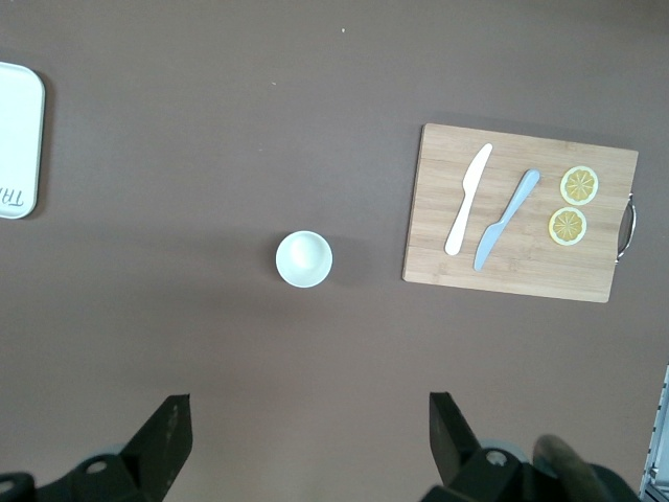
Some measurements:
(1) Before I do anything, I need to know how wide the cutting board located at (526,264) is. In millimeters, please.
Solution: 331
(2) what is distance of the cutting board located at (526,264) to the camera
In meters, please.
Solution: 0.631
